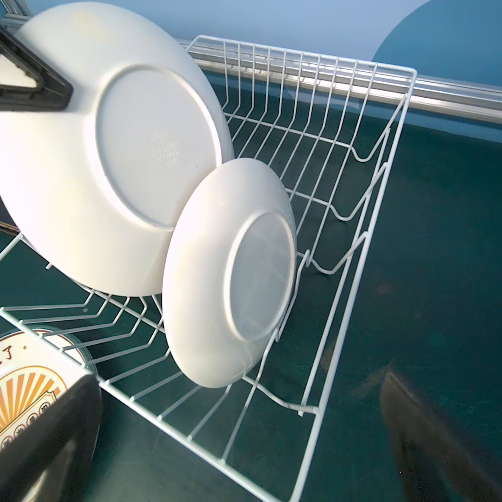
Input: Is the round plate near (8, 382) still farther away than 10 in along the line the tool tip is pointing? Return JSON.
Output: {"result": false}
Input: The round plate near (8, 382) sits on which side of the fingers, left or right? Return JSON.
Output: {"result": "left"}
